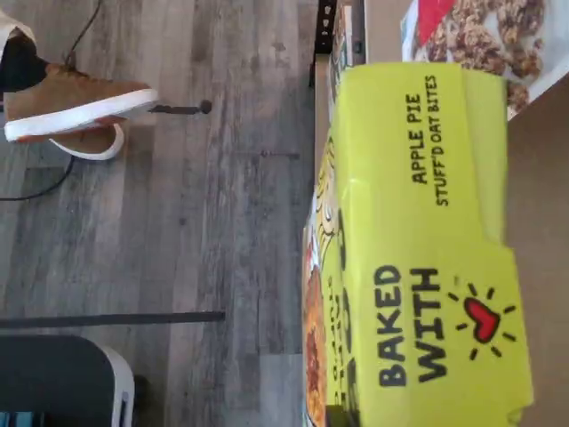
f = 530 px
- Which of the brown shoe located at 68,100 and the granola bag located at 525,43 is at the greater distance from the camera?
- the brown shoe
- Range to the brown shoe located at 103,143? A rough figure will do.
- 1.12m
